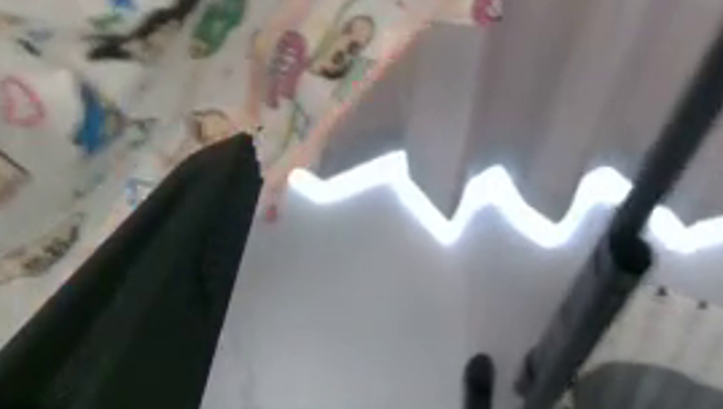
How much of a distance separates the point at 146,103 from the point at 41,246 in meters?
0.10

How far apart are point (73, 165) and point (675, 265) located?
108.1 centimetres

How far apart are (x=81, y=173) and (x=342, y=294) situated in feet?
2.77

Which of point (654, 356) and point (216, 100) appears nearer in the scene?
point (216, 100)

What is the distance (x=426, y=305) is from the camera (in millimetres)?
1230

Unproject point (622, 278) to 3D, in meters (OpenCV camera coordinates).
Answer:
(0.154, 0.044, 0.502)

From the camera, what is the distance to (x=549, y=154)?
118.7 centimetres

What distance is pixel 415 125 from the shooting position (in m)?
1.21

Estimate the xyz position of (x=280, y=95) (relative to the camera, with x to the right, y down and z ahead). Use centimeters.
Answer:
(-4.5, -6.4, 52.6)

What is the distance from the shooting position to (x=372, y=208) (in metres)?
1.29

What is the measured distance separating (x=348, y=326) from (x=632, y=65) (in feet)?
1.69

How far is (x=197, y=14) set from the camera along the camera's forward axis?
40.3 cm

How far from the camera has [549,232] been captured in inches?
50.35

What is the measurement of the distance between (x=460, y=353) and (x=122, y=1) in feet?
3.01

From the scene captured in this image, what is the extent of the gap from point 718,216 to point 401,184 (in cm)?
50.5

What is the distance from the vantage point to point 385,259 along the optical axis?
1.26 m

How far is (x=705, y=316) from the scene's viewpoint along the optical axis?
0.79 metres

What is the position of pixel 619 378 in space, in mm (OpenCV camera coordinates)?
(277, 188, 913)

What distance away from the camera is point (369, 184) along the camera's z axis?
1308mm
